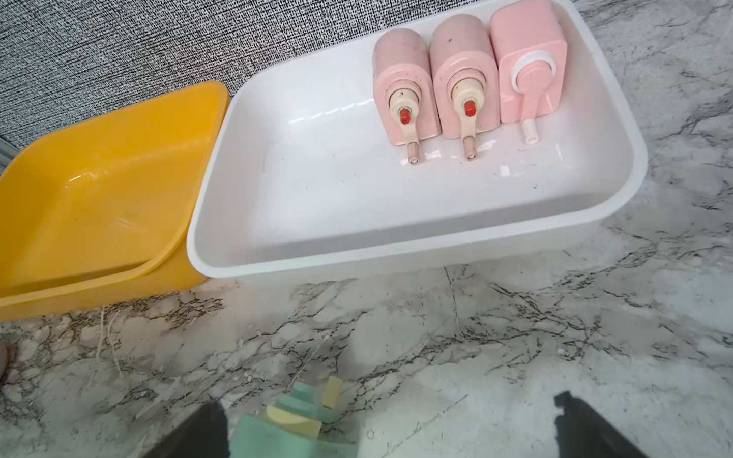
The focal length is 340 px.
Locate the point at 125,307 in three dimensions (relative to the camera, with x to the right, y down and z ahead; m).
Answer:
(-0.268, 0.083, 0.403)

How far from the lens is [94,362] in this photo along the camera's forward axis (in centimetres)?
37.8

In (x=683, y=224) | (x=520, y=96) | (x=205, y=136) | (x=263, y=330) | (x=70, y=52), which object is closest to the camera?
(x=683, y=224)

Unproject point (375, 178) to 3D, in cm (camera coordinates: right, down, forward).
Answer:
(1.1, -5.0, 36.3)

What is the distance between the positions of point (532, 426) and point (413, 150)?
23.5 centimetres

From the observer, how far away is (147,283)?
13.37 inches

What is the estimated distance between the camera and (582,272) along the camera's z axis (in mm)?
250

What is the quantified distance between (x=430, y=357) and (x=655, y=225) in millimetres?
198

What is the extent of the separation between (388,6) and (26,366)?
1.952 feet

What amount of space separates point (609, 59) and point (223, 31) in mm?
500

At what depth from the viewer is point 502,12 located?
0.970ft

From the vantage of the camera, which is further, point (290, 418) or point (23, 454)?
point (23, 454)

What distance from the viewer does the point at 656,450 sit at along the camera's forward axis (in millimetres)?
188

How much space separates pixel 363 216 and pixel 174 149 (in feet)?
1.054

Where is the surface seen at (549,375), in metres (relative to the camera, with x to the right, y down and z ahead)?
(0.126, 0.094, 0.226)

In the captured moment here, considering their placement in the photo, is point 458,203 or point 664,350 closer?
point 664,350

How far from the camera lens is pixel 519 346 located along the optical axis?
0.241 metres

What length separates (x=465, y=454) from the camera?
221 millimetres

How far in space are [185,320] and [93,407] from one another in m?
0.110

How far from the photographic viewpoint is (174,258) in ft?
1.063

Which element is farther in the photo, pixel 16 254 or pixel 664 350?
pixel 16 254

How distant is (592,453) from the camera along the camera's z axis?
0.244 feet

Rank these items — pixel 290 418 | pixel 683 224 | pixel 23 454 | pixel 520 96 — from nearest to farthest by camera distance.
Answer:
pixel 290 418
pixel 683 224
pixel 520 96
pixel 23 454
